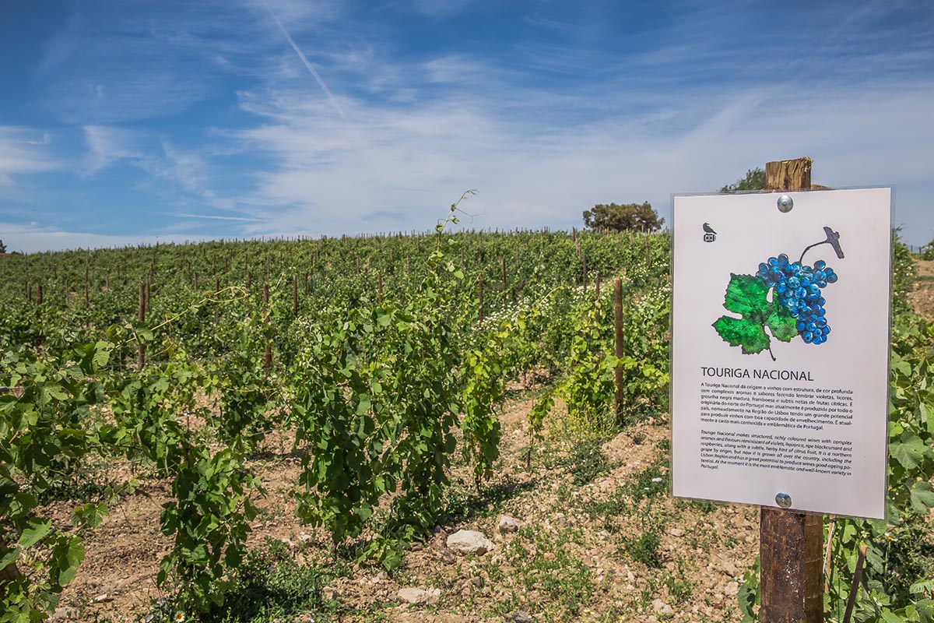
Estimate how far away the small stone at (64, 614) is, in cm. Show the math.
Opposite edges: (49, 619), (78, 616)
Physical span ≈ 16.2 cm
Span in pixels = √((78 − 49)² + (619 − 616)²) = 29 px
Focal length ≈ 620 px
Depth = focal length × physical span ÷ span in pixels = 620 × 16.2 ÷ 29 = 346.3 cm
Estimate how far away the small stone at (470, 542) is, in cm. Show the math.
Opposite edges: (446, 540), (493, 544)
Physical span ≈ 33.5 cm
Span in pixels = √((493 − 446)² + (544 − 540)²) = 47 px
Depth = focal length × physical span ÷ span in pixels = 620 × 33.5 ÷ 47 = 441.9 cm
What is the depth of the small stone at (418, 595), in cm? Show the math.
Opposite edges: (396, 595), (440, 595)
Physical span ≈ 26.2 cm
Span in pixels = 440 − 396 = 44 px
Depth = focal length × physical span ÷ span in pixels = 620 × 26.2 ÷ 44 = 369.2 cm
